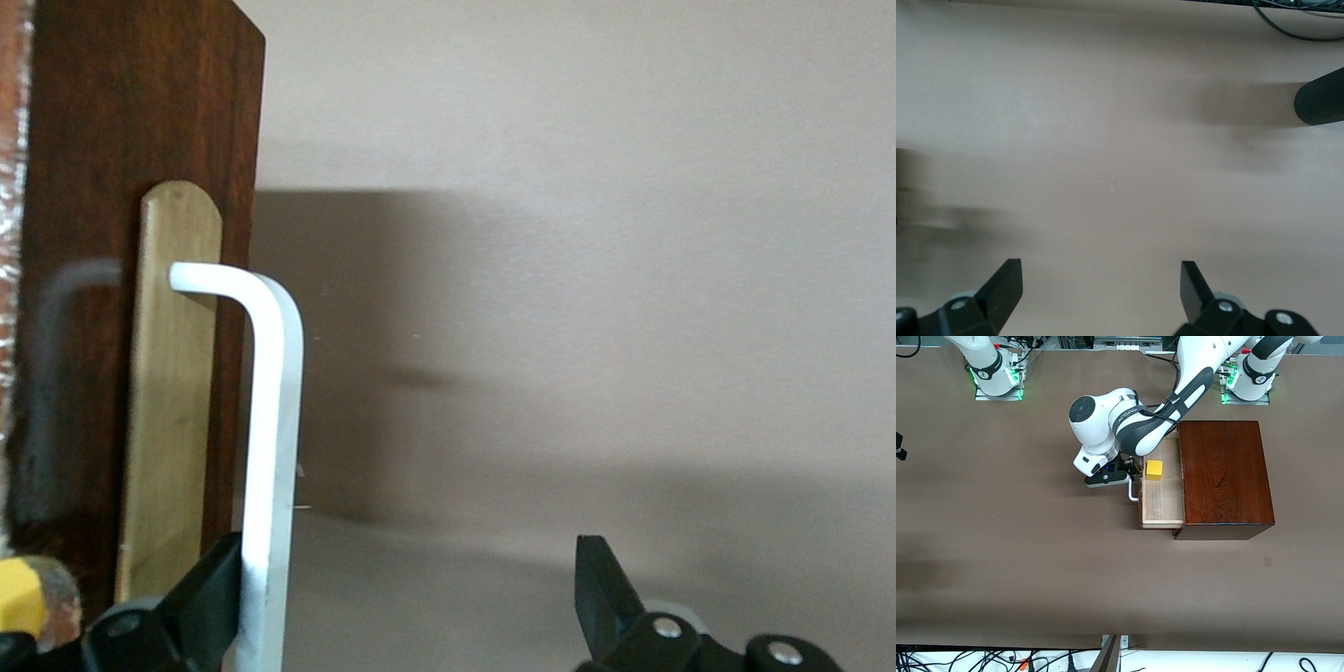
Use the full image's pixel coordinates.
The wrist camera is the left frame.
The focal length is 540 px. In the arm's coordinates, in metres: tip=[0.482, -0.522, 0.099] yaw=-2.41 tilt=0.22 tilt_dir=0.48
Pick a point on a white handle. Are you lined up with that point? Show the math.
White handle: pixel (273, 462)
Going straight down, the gripper lands at: (477, 458)
Offset right in the image ≈ -0.025 m
Offset up in the image ≈ 0.035 m
Image right, in the arm's axes = (cos(yaw), sin(yaw)) = (cos(-2.41), sin(-2.41)) = (-0.744, -0.668)
Image up, in the arm's axes = (-sin(yaw), cos(yaw)) = (0.668, -0.744)
Move = offset right * image right + offset up * image up = -0.025 * (-0.744, -0.668) + 0.035 * (0.668, -0.744) = (0.042, -0.009) m
Target = tip + move = (0.482, -0.522) + (0.042, -0.009) = (0.524, -0.531) m
Length of the move = sqrt(0.042^2 + (-0.009)^2) = 0.043 m
Lined up (within 0.02 m)? 0.043 >= 0.02, so no
